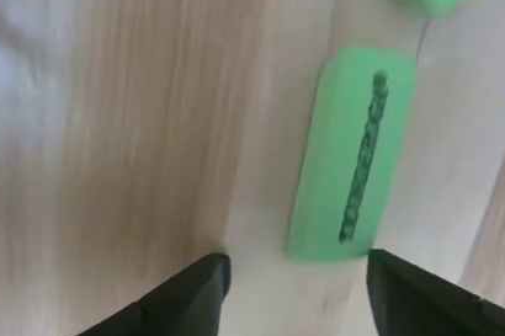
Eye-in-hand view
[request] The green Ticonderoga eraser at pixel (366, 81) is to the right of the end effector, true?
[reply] Yep.
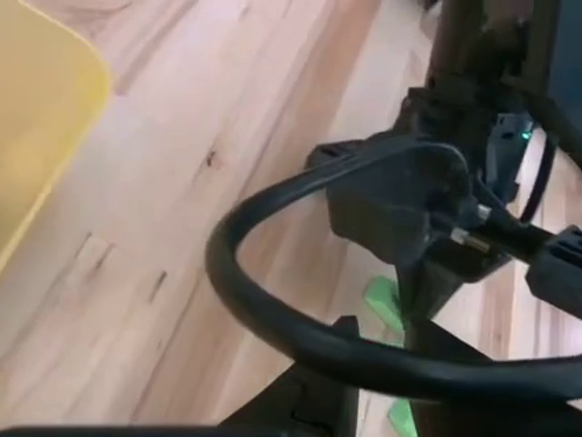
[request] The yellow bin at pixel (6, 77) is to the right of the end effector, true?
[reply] Nope.
